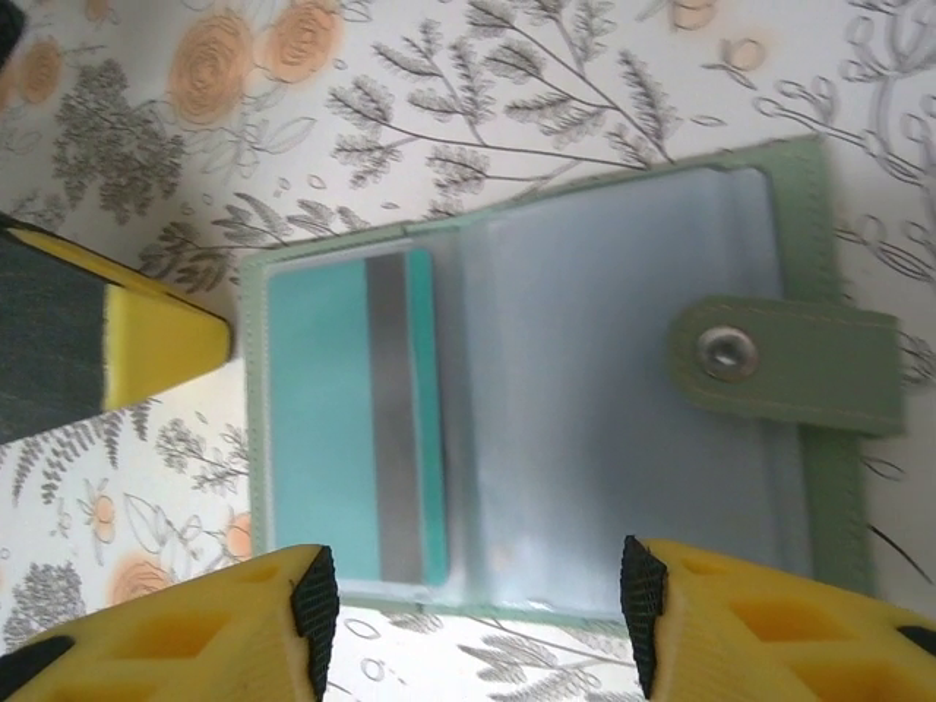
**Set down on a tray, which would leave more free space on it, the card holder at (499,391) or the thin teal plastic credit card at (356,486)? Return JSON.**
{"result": "the thin teal plastic credit card"}

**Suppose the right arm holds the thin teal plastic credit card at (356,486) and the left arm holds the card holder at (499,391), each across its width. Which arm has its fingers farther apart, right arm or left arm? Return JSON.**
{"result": "left arm"}

